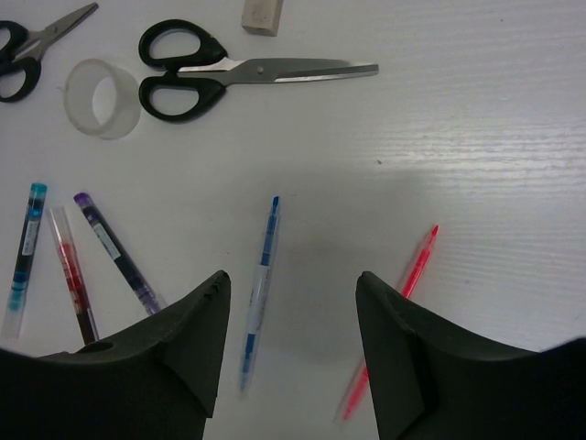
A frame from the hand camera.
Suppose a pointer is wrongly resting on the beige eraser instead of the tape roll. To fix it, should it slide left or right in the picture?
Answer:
Left.
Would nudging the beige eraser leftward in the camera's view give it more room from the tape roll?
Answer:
No.
